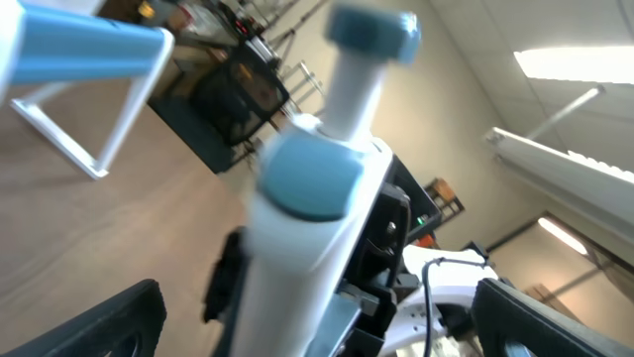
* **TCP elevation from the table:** 38.0 centimetres
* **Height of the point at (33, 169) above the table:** 0.0 centimetres
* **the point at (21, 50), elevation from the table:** 24.1 centimetres
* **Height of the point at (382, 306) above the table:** 37.0 centimetres
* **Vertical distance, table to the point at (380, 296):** 37.2 centimetres
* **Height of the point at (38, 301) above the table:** 0.0 centimetres
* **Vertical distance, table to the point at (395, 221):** 40.0 centimetres
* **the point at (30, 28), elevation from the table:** 26.0 centimetres
